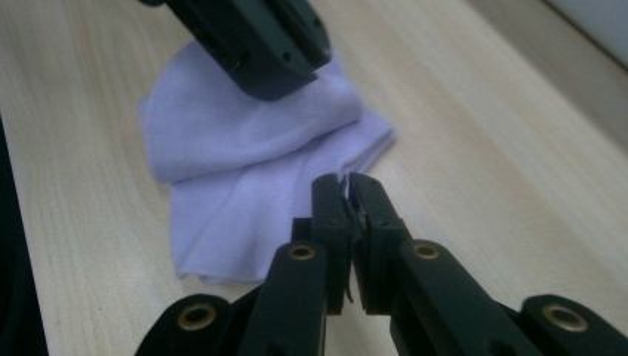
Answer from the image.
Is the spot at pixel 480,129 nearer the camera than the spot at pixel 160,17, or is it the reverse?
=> the spot at pixel 480,129
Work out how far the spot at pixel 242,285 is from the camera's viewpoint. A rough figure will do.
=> 104 mm
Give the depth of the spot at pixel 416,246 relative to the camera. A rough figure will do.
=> 67 mm
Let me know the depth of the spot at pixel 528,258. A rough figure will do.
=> 118 mm
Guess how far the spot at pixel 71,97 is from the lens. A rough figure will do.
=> 160 mm
